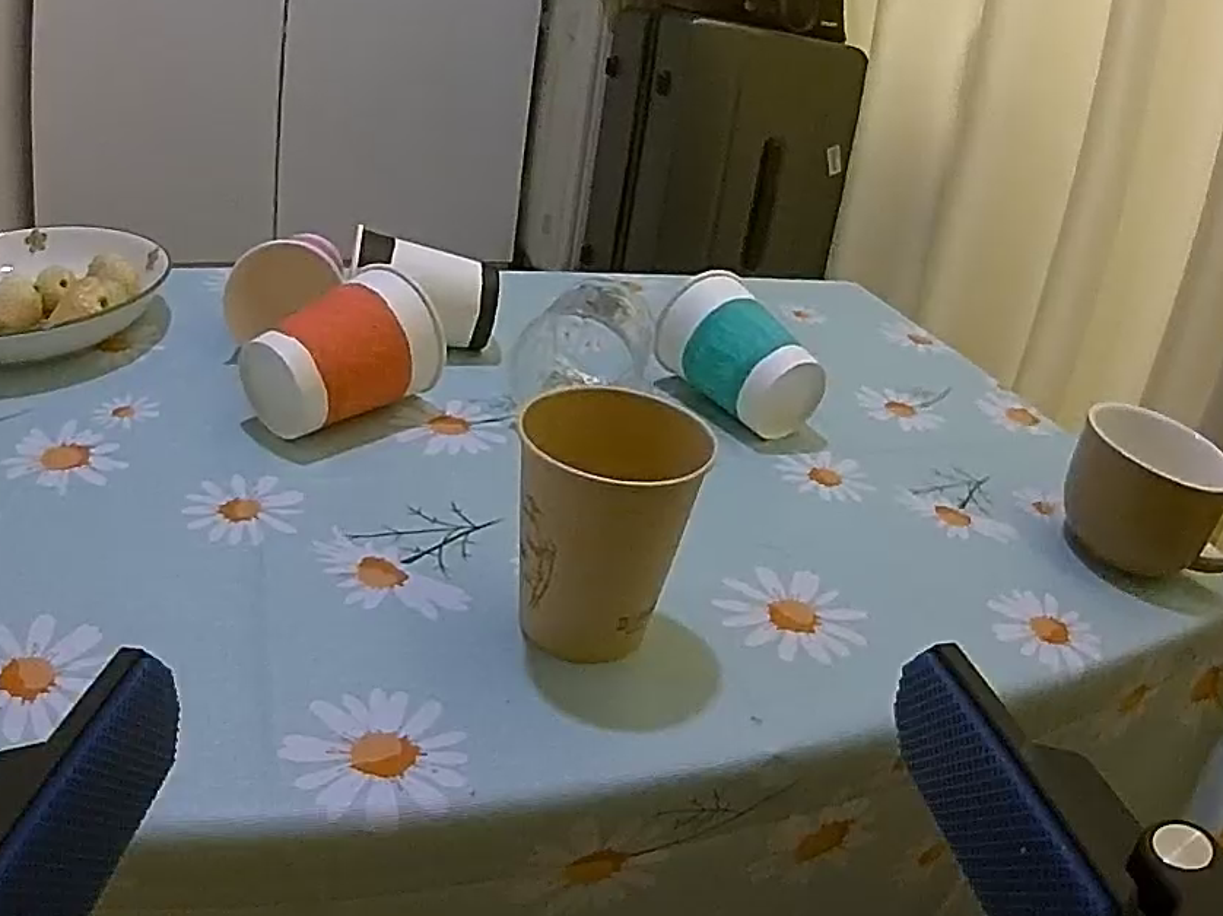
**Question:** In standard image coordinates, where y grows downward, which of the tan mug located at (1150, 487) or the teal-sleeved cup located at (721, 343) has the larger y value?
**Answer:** the tan mug

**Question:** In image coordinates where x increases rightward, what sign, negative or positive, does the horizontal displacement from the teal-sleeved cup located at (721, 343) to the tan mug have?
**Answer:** positive

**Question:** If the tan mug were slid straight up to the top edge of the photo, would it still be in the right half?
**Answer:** yes

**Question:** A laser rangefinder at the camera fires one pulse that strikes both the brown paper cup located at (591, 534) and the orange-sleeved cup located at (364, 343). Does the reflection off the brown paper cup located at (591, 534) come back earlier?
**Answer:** yes

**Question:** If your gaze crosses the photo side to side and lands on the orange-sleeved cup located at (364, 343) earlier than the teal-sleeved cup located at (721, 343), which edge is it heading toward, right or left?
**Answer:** right

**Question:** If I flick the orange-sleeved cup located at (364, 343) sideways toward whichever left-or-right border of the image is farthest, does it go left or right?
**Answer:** right

